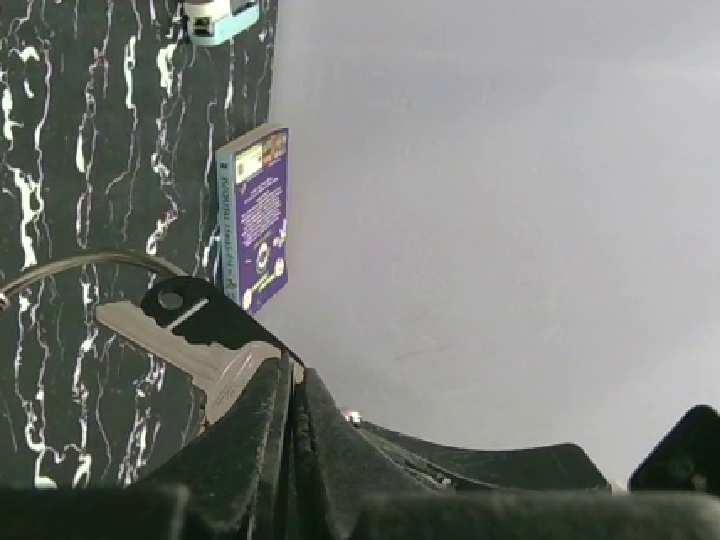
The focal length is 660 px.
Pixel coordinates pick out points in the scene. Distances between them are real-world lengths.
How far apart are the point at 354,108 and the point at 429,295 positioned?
0.234 m

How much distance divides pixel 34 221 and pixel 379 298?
467 mm

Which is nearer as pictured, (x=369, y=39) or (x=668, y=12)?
(x=668, y=12)

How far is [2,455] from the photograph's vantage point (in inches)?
15.67

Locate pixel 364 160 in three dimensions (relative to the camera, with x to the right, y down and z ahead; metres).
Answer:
(0.003, -0.127, 0.780)

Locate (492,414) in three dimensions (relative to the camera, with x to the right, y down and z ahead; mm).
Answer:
(155, 171, 792)

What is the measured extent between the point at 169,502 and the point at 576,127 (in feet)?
2.438

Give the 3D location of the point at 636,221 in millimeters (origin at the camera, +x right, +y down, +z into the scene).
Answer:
(288, -50, 720)

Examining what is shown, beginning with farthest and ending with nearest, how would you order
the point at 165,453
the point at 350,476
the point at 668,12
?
the point at 668,12
the point at 165,453
the point at 350,476

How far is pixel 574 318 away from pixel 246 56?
0.453m

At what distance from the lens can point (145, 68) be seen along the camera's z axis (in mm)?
502

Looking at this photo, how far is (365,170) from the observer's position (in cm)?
78.2

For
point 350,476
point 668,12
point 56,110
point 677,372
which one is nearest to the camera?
point 350,476

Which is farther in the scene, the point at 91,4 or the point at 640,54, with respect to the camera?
the point at 640,54

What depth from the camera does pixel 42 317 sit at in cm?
42.1

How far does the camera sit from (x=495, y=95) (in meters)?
0.735

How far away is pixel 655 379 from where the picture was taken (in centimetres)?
74.1

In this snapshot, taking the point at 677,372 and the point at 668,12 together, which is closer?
the point at 668,12

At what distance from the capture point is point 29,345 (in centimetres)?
41.1

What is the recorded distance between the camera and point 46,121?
40.0 cm

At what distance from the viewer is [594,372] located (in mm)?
755

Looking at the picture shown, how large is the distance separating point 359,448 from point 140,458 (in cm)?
54.0

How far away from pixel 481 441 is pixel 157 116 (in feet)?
1.734
